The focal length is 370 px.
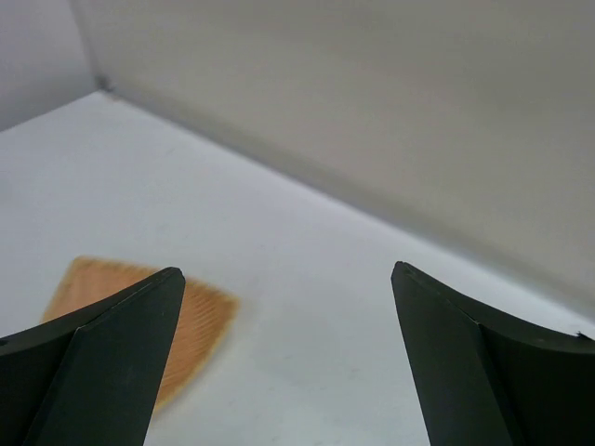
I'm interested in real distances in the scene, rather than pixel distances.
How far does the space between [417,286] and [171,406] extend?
358 mm

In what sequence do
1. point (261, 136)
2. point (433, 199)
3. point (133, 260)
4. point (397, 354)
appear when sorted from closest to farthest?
point (397, 354)
point (133, 260)
point (433, 199)
point (261, 136)

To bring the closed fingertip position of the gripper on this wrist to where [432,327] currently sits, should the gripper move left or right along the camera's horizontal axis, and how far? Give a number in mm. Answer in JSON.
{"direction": "right", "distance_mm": 43}

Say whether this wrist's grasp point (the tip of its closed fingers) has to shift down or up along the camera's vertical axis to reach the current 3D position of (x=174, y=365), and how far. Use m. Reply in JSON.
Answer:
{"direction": "down", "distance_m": 0.129}

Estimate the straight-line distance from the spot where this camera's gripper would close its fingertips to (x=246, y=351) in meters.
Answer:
0.310

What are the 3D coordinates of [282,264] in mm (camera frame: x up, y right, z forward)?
(-53, -24, 516)

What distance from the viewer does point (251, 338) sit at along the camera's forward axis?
17.22 inches

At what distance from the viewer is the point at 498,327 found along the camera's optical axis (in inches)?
3.14

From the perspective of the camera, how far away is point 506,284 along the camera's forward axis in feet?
1.711

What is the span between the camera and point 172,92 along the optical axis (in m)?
0.731

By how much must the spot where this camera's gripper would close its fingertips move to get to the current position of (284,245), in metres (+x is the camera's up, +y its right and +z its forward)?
(-0.009, -0.017, 0.391)

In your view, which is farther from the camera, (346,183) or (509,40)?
(346,183)

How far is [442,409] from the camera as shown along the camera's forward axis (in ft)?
0.317

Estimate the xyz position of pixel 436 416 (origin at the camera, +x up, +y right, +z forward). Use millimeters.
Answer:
(-54, 39, 102)

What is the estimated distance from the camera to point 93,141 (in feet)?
2.231

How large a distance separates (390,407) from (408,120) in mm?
353

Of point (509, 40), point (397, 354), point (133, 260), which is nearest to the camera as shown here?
point (509, 40)

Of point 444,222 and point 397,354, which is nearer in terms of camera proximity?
point 397,354

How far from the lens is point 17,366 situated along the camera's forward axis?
0.209ft

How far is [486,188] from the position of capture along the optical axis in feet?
1.576

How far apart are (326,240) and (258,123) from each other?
25.0 cm

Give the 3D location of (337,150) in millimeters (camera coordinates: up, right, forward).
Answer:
(121, 60, 583)

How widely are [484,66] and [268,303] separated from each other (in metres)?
0.375

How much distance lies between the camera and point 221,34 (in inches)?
22.66

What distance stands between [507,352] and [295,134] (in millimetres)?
577
